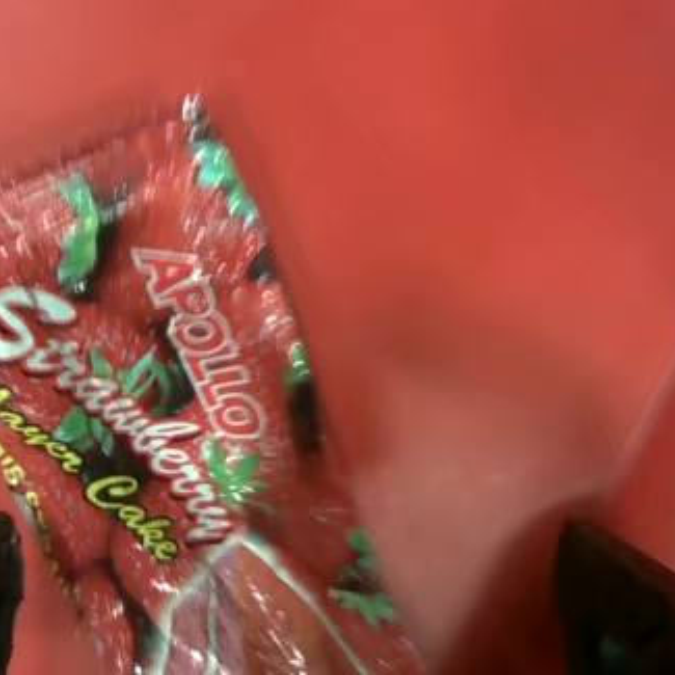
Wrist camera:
gripper-frame offset to the red snack wrapper at pixel x=77, y=298	left by 3.1 cm, up by 2.9 cm and forward by 2.0 cm
